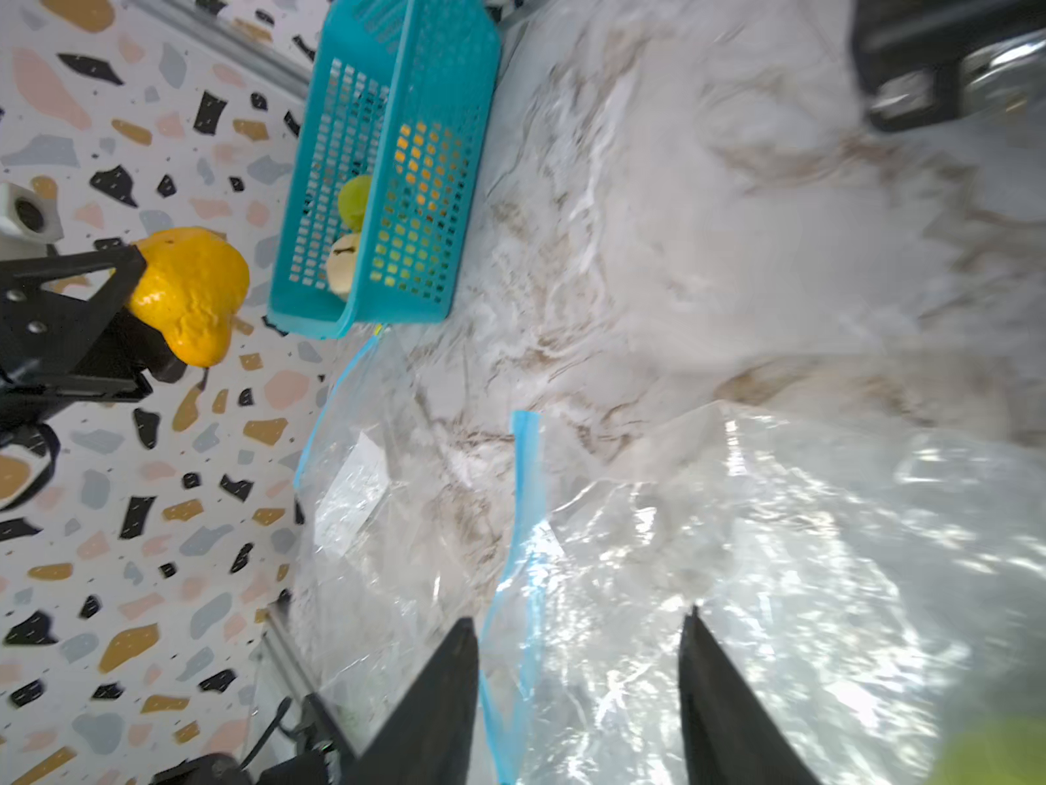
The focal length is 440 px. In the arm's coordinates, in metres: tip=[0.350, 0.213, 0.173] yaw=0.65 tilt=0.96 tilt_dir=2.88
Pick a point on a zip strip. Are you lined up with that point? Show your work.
Zip strip: pixel (527, 517)
Going straight down, the gripper lands at: (798, 569)
Error right in the picture ≈ -0.189 m
Error up in the picture ≈ 0.017 m
Picture right, in the arm's axes = (cos(yaw), sin(yaw)) = (cos(0.65), sin(0.65)) = (0.796, 0.605)
Picture up, in the arm's axes = (-sin(yaw), cos(yaw)) = (-0.605, 0.796)
Move = error right · picture right + error up · picture up = -0.189 · (0.796, 0.605) + 0.017 · (-0.605, 0.796) = (-0.161, -0.101) m
Goal = tip + move = (0.350, 0.213) + (-0.161, -0.101) = (0.189, 0.112) m
Length of the move = √((-0.161)² + (-0.101)²) = 0.190 m
Lined up (within 0.02 m)? 0.190 ≥ 0.02, so no
